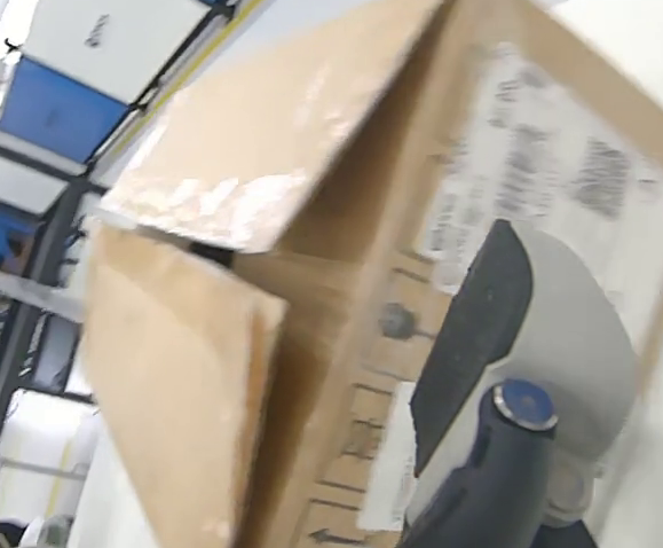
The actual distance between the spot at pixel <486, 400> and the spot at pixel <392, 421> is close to 10.3 centimeters.
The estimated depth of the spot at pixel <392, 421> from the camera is 18.2 centimeters.
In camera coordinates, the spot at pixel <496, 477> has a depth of 7.6 centimeters.
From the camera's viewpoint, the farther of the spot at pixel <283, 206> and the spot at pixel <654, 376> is the spot at pixel <654, 376>.
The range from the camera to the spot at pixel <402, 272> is 17.7 centimeters.
